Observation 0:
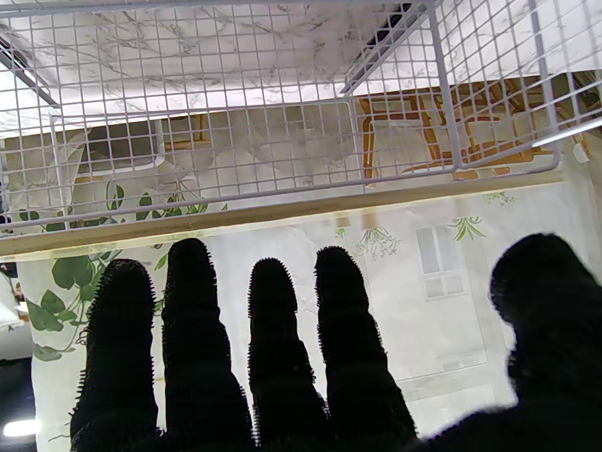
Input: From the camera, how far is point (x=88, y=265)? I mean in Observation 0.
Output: Close to 64.8 cm.
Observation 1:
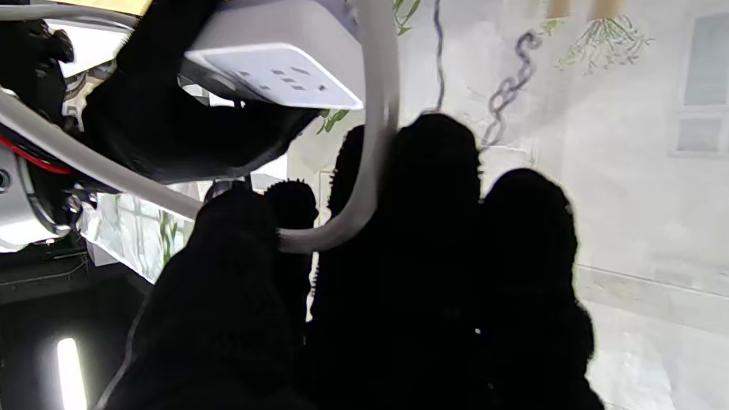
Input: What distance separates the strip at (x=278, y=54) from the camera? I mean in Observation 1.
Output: Approximately 15.9 cm.
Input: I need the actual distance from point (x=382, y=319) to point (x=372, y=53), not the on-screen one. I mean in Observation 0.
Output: My estimate is 50.0 cm.
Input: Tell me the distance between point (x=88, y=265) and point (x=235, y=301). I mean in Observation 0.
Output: 29.4 cm
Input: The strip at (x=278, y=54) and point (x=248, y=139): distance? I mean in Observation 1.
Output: It comes to 7.0 cm.
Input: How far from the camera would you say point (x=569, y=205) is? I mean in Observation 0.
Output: 82.5 cm or so.
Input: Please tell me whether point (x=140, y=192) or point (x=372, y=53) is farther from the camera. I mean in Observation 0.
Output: The farther one is point (x=140, y=192).
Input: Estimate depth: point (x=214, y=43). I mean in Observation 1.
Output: Roughly 17.2 cm.
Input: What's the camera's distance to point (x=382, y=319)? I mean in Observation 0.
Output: 70.2 cm from the camera.
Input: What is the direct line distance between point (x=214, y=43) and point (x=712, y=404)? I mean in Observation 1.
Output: That's roughly 60.0 cm.
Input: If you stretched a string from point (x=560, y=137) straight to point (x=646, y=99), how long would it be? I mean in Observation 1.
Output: Around 10.1 cm.
